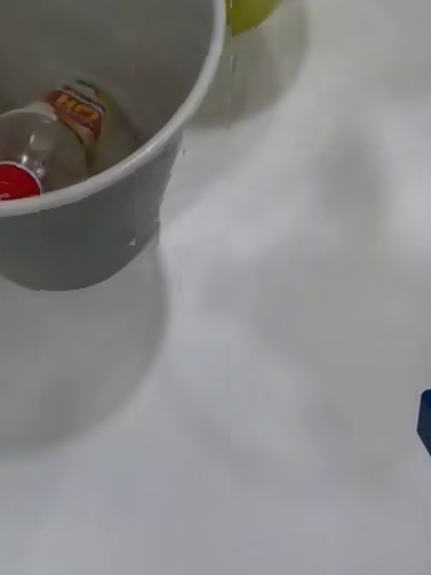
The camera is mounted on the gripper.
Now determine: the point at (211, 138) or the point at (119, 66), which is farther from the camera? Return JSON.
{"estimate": "point at (211, 138)"}
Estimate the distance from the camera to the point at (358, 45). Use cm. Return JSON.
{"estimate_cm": 53.6}
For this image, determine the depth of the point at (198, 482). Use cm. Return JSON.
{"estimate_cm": 42.6}
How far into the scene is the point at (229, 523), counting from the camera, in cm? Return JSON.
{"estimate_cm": 42.1}
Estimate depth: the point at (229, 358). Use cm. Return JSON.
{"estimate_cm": 45.0}
